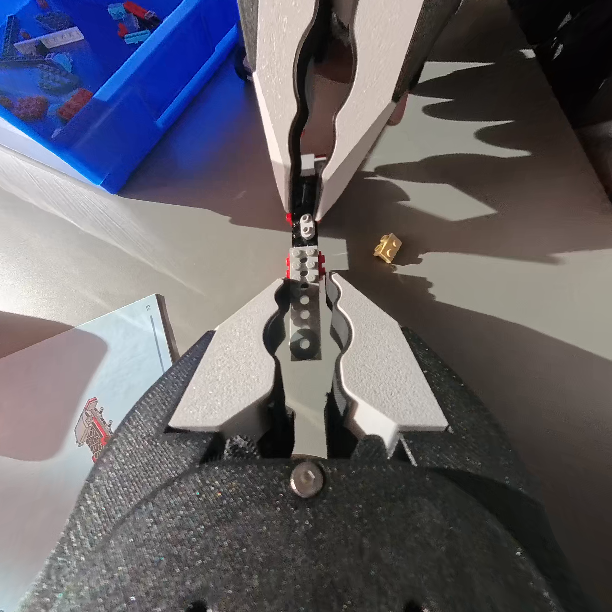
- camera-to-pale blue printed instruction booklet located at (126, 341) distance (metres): 0.162
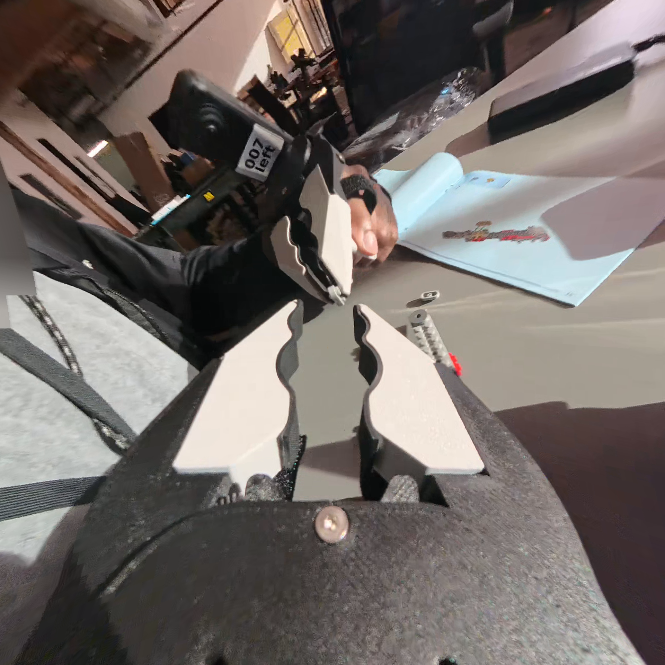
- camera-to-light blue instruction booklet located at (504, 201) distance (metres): 0.276
